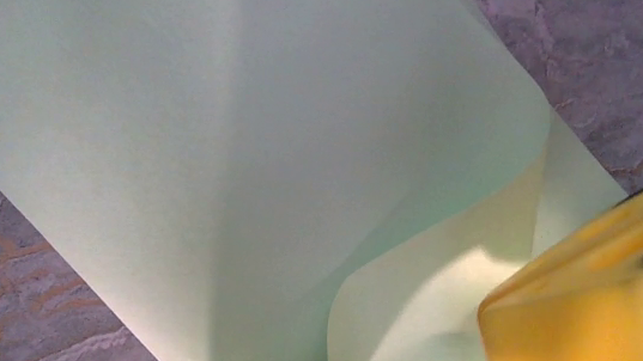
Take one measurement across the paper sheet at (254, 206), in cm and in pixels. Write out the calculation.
Physical size ≈ 12.4 cm
Endpoints: (17, 206), (601, 206)
Size in pixels = 601 − 17 = 584 px
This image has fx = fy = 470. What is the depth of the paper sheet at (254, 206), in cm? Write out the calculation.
Distance from the camera = focal length × physical size ÷ size in pixels = 470 × 12.4 ÷ 584 = 10.0 cm
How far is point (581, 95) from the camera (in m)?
0.111
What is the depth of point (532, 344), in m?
0.076
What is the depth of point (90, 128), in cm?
8.5
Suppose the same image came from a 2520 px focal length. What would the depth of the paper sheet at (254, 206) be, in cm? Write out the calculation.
Distance from the camera = focal length × physical size ÷ size in pixels = 2520 × 12.4 ÷ 584 = 53.5 cm
